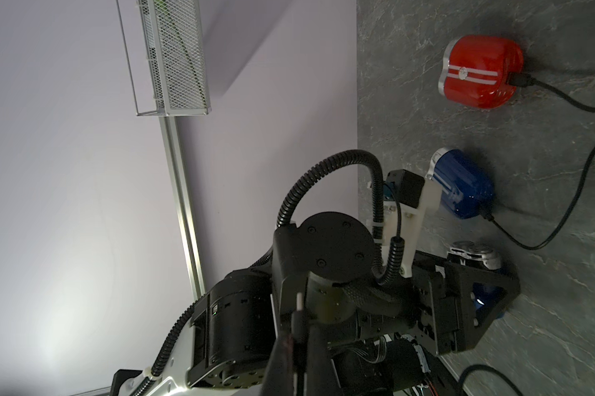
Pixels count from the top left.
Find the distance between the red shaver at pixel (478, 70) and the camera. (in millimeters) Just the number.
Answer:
243
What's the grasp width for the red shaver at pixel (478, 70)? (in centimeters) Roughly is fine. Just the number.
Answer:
6
